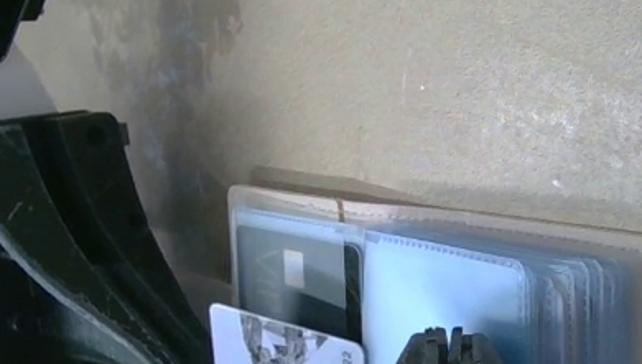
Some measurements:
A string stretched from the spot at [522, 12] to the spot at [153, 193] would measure 0.205 metres.
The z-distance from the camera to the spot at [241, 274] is 0.237 metres.
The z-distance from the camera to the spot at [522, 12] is 0.156 metres.
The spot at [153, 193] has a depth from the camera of 0.321 metres.
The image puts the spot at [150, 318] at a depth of 0.235 metres.
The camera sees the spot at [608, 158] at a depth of 0.143 metres.
